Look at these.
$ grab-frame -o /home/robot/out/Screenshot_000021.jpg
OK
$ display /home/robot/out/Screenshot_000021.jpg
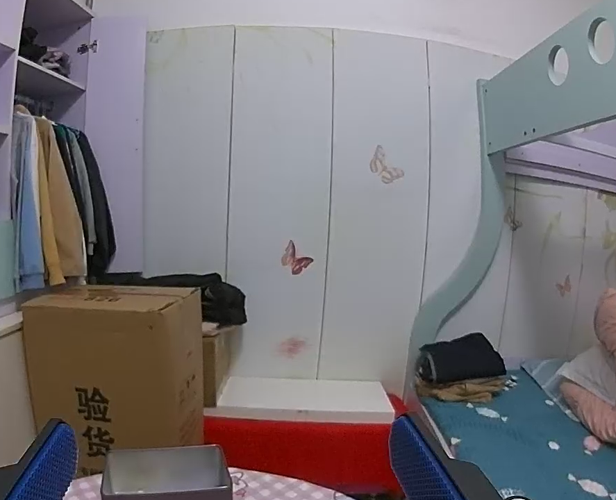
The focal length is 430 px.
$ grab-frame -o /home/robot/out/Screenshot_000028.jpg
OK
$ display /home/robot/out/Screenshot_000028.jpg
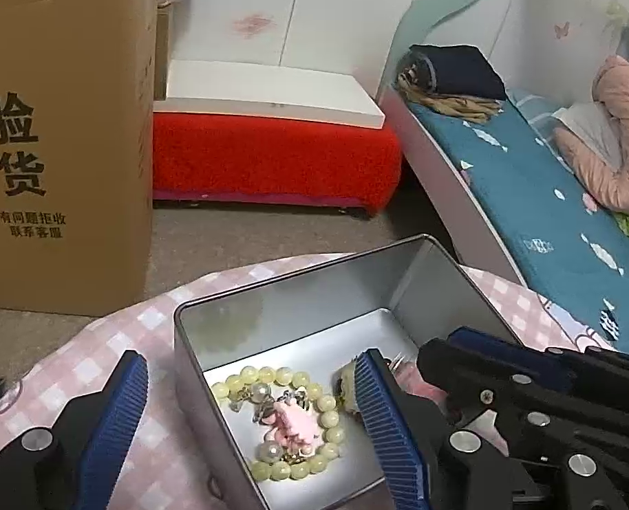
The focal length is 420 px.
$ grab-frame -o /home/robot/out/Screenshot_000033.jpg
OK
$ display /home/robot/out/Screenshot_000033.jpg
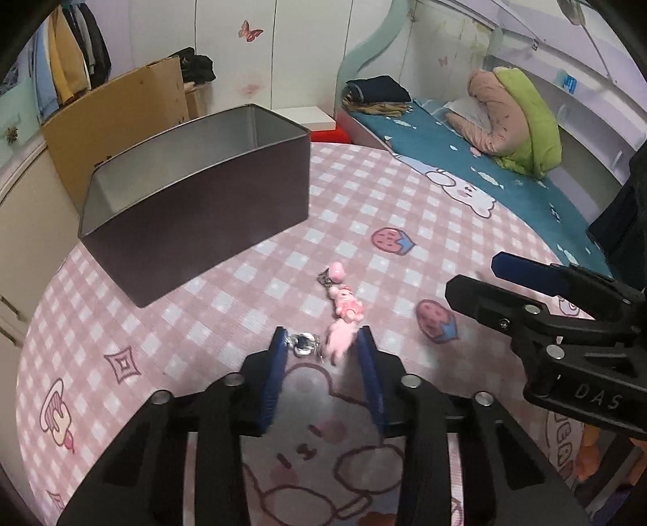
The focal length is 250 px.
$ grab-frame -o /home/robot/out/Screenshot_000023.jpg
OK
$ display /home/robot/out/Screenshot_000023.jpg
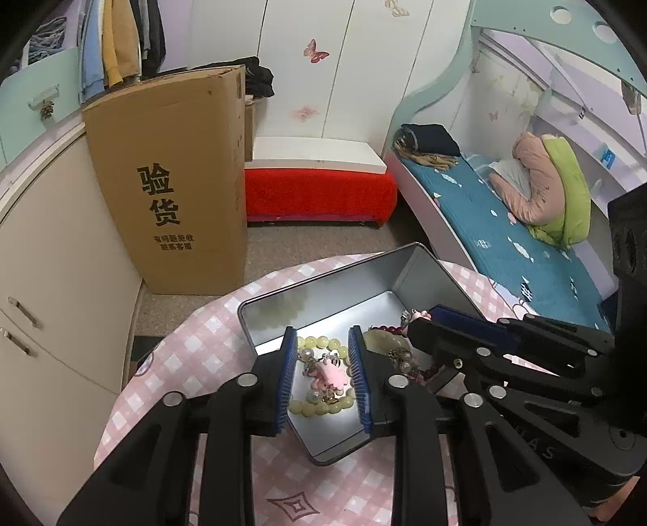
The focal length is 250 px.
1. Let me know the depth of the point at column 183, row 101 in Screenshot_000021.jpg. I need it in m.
Approximately 1.65 meters.
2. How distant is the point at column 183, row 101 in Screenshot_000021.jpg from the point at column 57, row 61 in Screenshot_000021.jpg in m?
About 0.55 meters.
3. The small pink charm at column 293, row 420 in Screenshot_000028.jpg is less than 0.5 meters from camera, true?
yes
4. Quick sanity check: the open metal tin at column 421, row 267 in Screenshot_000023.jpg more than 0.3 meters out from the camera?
no
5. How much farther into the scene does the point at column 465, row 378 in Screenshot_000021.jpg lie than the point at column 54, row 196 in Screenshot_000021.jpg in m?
by 0.27 meters
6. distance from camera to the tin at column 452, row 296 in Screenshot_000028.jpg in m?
0.22 meters, roughly.
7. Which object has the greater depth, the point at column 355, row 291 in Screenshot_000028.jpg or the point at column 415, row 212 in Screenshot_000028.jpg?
The point at column 415, row 212 in Screenshot_000028.jpg sits farther back.
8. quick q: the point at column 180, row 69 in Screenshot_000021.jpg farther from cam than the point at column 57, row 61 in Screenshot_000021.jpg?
yes
